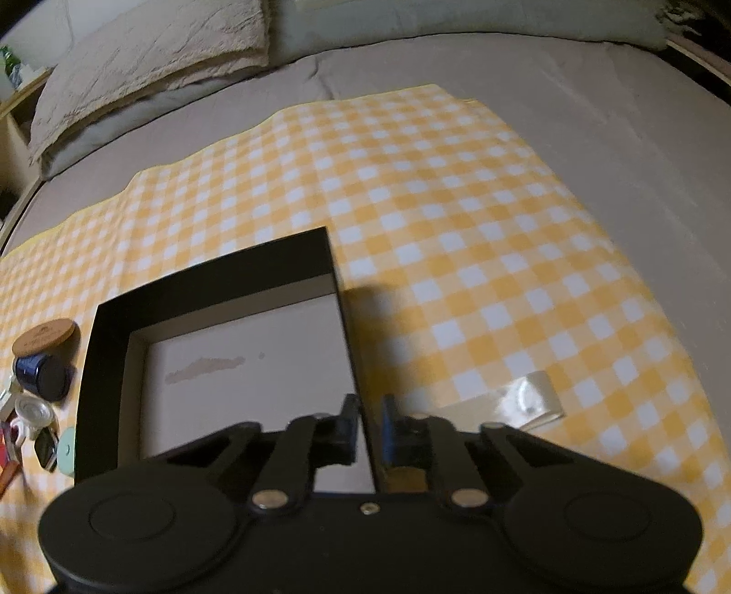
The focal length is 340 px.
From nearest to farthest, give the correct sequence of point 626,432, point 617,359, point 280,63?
point 626,432
point 617,359
point 280,63

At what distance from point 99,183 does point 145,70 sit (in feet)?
0.960

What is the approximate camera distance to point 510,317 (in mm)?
234

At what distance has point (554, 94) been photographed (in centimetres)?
41.7

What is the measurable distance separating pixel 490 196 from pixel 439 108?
8.09 inches

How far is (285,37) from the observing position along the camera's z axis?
1.852 ft

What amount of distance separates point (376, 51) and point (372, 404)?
0.746 m

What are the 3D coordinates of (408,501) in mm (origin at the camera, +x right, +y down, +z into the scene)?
(7, 34, 55)

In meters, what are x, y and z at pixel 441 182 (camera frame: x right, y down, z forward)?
(0.071, -0.137, 0.321)

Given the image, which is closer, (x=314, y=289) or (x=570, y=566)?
(x=570, y=566)

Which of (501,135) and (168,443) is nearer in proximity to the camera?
(168,443)

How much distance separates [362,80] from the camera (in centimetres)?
49.4

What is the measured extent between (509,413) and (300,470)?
0.557 feet

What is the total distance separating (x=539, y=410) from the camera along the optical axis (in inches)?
7.74

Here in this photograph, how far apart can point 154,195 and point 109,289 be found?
6.68 inches

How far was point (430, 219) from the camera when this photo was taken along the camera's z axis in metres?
0.292

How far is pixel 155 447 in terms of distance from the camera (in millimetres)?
214

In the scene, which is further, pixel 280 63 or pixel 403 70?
pixel 280 63

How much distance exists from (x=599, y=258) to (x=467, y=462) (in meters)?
0.269

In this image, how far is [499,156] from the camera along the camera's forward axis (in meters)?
0.338

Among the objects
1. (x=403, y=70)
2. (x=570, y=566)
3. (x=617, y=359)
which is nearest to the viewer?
(x=570, y=566)

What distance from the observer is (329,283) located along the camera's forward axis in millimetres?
254

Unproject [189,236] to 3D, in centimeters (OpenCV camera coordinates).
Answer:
(-20.6, -9.2, 33.8)
